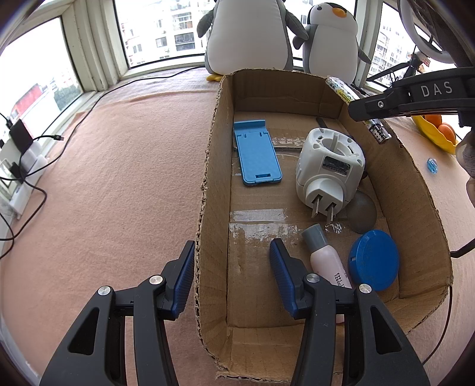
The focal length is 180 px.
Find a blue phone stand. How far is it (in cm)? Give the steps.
Pixel: (256, 156)
Opposite edges: (238, 156), (274, 148)
Apparent span = √((274 - 238)² + (156 - 148)²) = 37 px
Real span ≈ 3.7 cm
Depth = focal length × real span / apparent span = 180 × 3.7 / 37 = 18.0 cm
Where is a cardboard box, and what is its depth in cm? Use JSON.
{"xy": [209, 184], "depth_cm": 9.5}
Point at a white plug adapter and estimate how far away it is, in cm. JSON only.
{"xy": [329, 172], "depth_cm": 11.6}
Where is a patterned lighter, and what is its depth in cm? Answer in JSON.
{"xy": [340, 90], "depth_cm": 12.8}
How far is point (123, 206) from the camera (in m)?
0.16
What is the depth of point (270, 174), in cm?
16.1
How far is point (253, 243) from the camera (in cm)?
13.2
